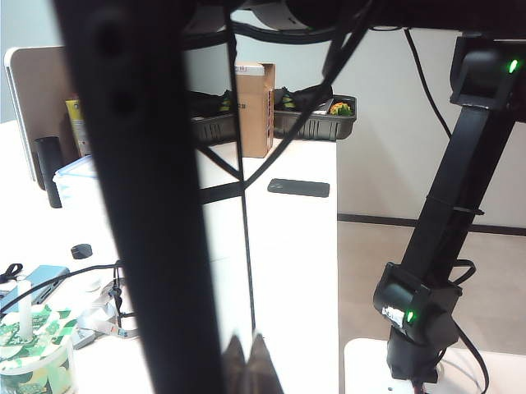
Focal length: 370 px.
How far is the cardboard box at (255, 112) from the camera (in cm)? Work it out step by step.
Real size ≈ 29.8 cm
Edges: (255, 62), (255, 157)
Size in the image = 157 - 62 = 95 px
Distance from the camera = focal length · real size / size in the image = 370 · 29.8 / 95 = 116.1 cm
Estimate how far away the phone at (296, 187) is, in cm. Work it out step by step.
Real size ≈ 16.2 cm
Edges: (269, 185), (329, 190)
Size in the image = √((329 - 269)² + (190 - 185)²) = 60 px
Distance from the camera = focal length · real size / size in the image = 370 · 16.2 / 60 = 99.9 cm
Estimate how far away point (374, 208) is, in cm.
228.4
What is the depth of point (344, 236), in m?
2.215
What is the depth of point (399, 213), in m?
2.278
